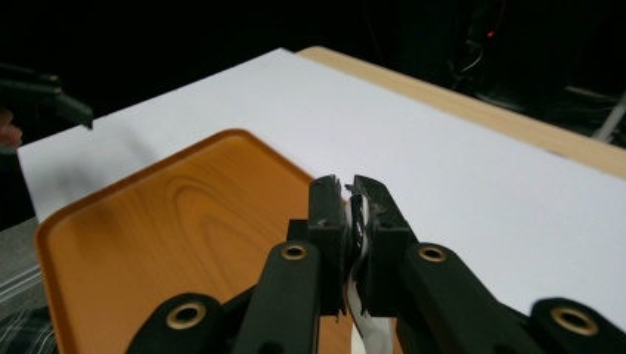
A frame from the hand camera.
In this image, the depth of the spot at pixel 235,39 is roughly 101.6 centimetres.
From the look of it, the spot at pixel 338,247 is 7.7 centimetres from the camera.
The estimated depth of the spot at pixel 304,273 from the camera is 6.3 centimetres.
The range from the camera to the spot at pixel 203,221 is 34.7 centimetres.
Comparing the spot at pixel 213,98 and the spot at pixel 139,273, the more distant object is the spot at pixel 213,98.
The spot at pixel 143,309 has a depth from the camera of 27.9 centimetres.
The distance from the spot at pixel 143,309 to the spot at pixel 304,273 is 27.8 centimetres.
